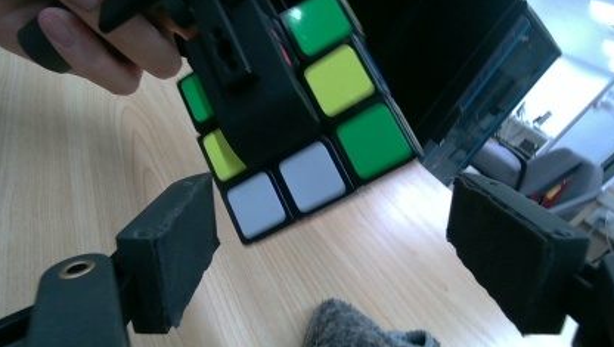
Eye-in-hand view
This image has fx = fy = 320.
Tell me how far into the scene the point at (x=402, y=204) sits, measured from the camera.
The point at (x=402, y=204) sits about 39.7 cm away.
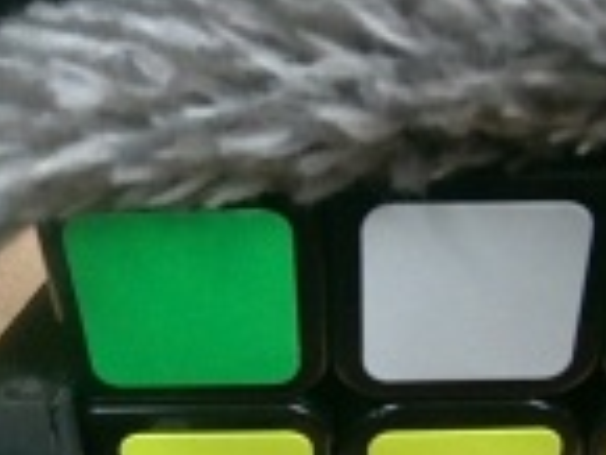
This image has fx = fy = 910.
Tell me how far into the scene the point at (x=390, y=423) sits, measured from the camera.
The point at (x=390, y=423) sits about 7.1 cm away.
